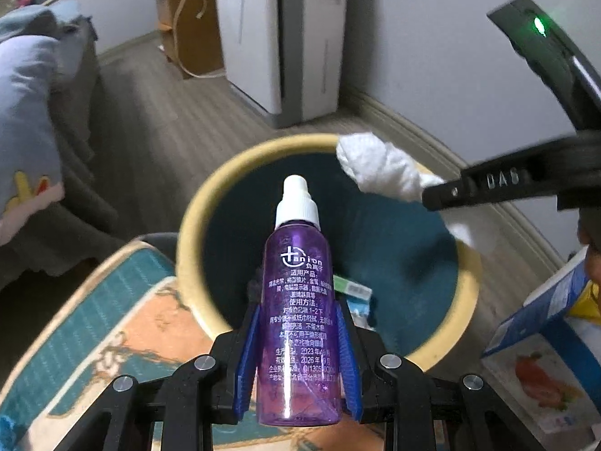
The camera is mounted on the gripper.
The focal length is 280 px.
Measure the width of the purple spray bottle from the image. Reply in plain English. The estimated width of the purple spray bottle is 30 millimetres.
Distance from camera: which is greater, the yellow bin or the purple spray bottle? Reply in plain English. For the yellow bin versus the purple spray bottle, the deeper object is the yellow bin.
closer one? the white appliance / the tissue
Reply in plain English. When the white appliance and the tissue are compared by distance to the camera, the closer is the tissue.
